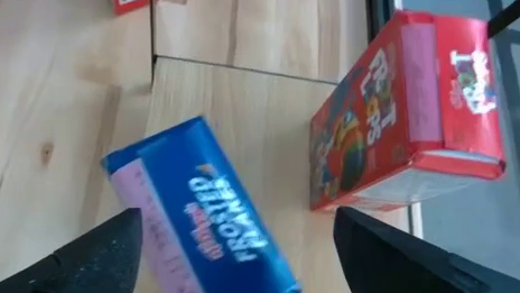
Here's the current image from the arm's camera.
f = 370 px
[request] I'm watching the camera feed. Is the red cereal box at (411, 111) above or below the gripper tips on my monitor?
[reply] Above.
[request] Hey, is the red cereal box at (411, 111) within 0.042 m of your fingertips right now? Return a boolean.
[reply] False
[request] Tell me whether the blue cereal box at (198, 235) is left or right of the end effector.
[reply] Left.
